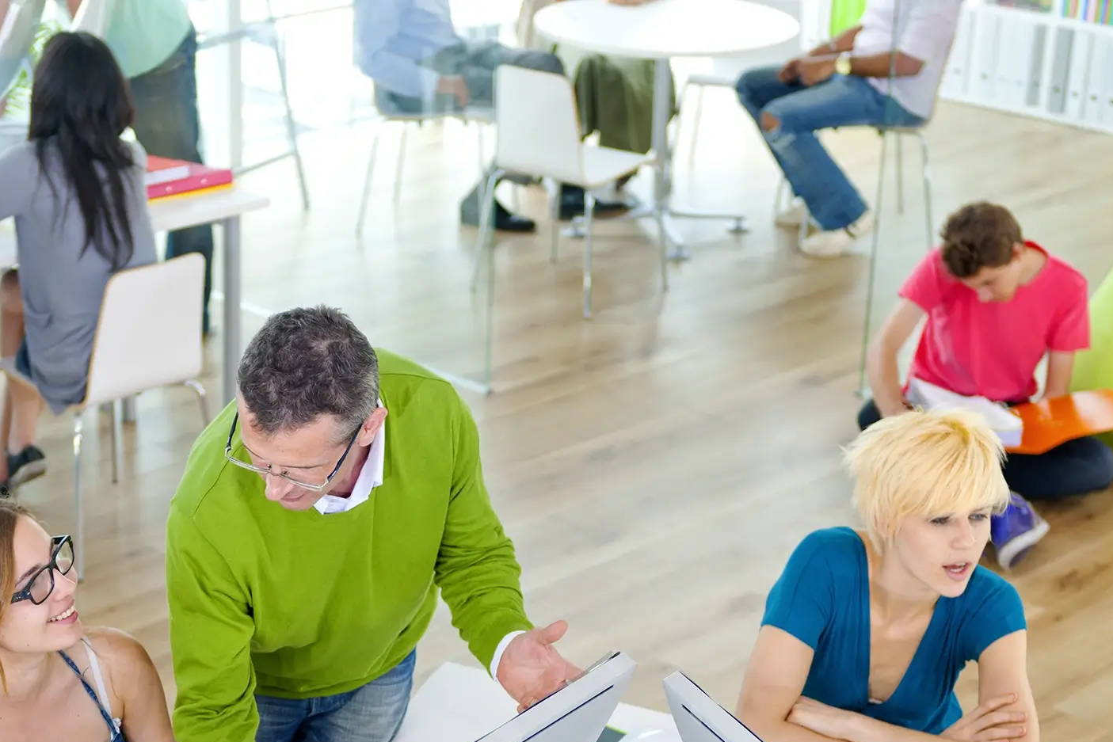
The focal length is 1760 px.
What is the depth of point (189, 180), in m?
5.176
